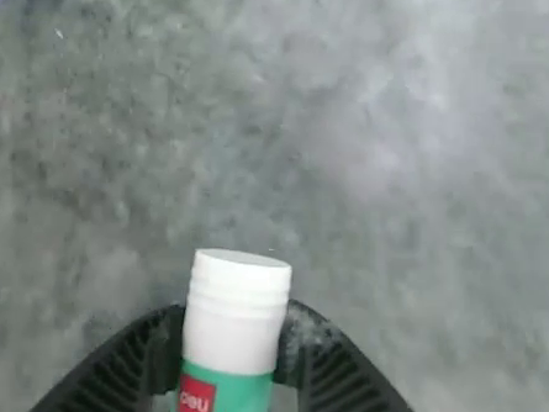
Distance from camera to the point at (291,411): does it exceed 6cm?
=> yes
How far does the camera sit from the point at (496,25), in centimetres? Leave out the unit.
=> 13.2
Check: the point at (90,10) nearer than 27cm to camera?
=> yes
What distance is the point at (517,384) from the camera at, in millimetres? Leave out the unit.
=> 138
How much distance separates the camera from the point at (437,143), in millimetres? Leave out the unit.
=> 134
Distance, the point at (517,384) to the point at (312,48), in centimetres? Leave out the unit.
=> 9.6
